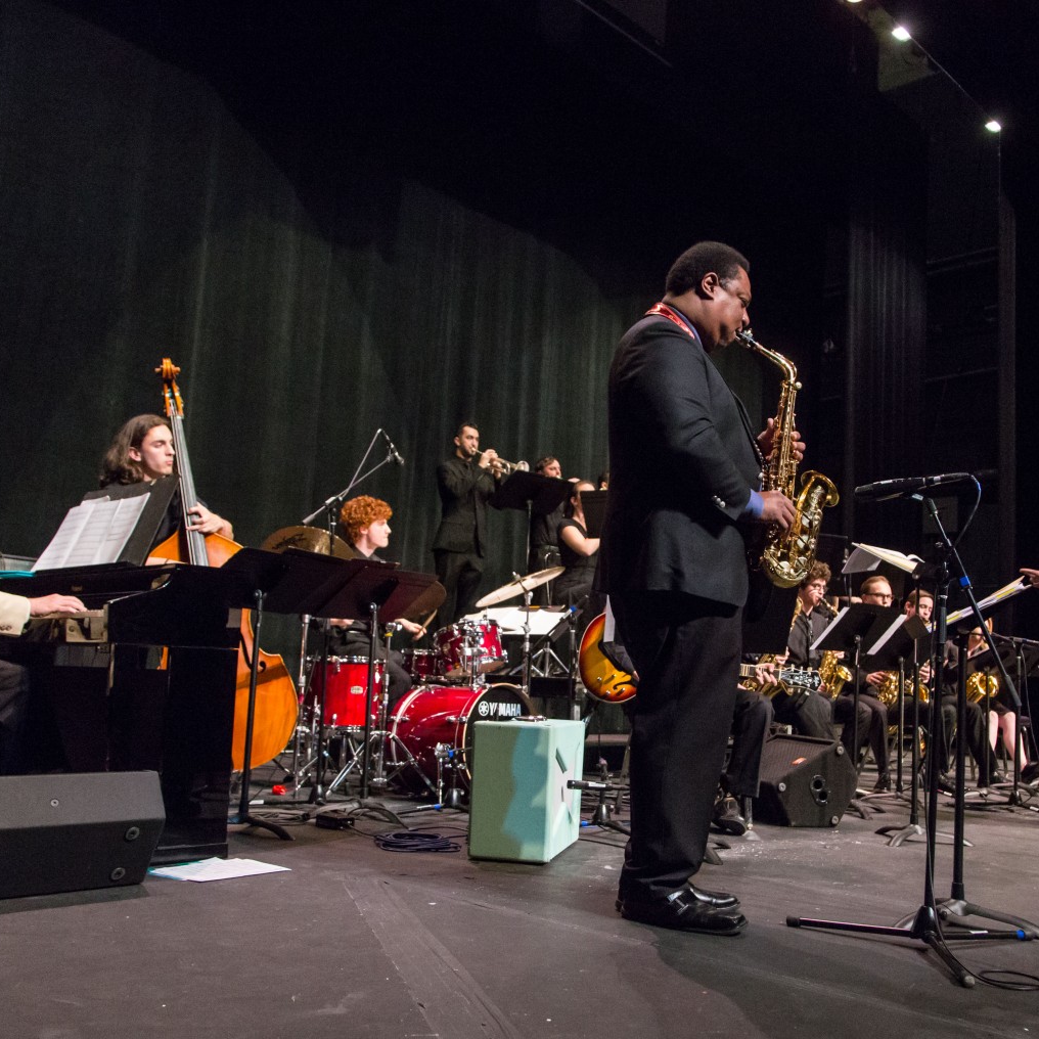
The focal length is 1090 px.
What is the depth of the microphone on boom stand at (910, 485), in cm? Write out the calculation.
Opposite edges: (854, 491), (978, 482)
Actual span ≈ 34.6 cm
Apparent span = √((978 - 854)² + (491 - 482)²) = 124 px
Depth = focal length × actual span / apparent span = 1090 × 34.6 / 124 = 304.1 cm
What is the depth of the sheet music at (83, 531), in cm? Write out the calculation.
Opposite edges: (31, 570), (149, 493)
Actual span ≈ 46.2 cm
Apparent span = √((149 - 31)² + (570 - 493)²) = 141 px
Depth = focal length × actual span / apparent span = 1090 × 46.2 / 141 = 357.1 cm
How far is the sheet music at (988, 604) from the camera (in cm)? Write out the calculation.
Opposite edges: (946, 624), (1027, 582)
Actual span ≈ 39.6 cm
Apparent span = √((1027 - 946)² + (624 - 582)²) = 91 px
Depth = focal length × actual span / apparent span = 1090 × 39.6 / 91 = 474.3 cm
